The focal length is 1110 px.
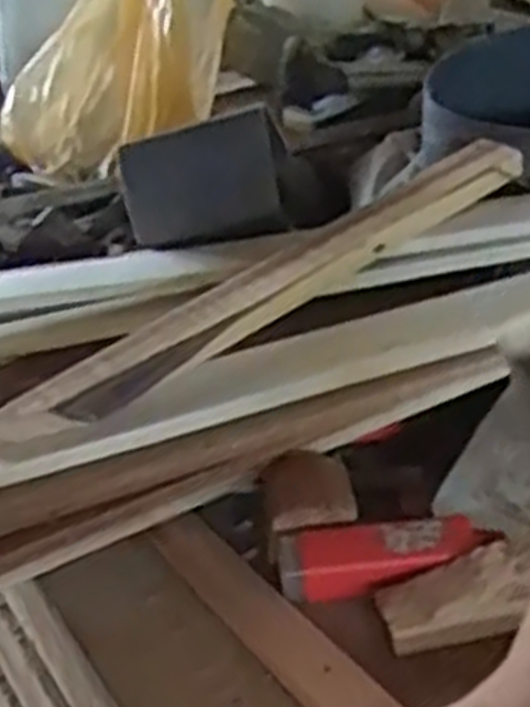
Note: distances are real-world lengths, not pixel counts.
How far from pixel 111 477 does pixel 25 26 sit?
77.7 cm

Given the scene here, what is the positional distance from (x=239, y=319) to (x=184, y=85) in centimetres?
43.6

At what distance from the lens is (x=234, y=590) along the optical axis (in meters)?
0.604

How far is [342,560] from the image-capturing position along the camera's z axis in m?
0.590

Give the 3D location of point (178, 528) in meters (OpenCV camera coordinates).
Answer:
(-0.050, 0.102, 0.640)

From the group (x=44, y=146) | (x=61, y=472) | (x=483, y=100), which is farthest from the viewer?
(x=44, y=146)

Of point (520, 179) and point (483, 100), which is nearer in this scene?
point (520, 179)

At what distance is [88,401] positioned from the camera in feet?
1.967

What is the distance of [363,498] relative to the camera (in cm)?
66.1

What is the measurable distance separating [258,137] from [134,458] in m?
0.255

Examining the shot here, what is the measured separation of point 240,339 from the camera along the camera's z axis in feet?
2.115

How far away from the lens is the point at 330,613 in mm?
592

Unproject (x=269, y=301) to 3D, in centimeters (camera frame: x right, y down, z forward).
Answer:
(0.2, -3.1, 65.4)

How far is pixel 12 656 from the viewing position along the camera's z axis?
2.545ft

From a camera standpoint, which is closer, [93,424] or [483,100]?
[93,424]

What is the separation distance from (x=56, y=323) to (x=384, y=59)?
456mm

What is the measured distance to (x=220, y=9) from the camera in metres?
1.014

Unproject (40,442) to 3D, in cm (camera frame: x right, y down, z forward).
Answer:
(-12.3, 4.9, 60.0)

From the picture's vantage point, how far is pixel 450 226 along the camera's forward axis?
710 mm

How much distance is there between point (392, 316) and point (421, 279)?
4.3 cm

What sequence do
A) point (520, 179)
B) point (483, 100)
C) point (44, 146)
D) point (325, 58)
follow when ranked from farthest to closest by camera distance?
point (44, 146), point (325, 58), point (483, 100), point (520, 179)

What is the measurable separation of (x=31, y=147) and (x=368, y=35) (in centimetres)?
34.5

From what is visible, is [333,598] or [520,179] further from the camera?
[520,179]
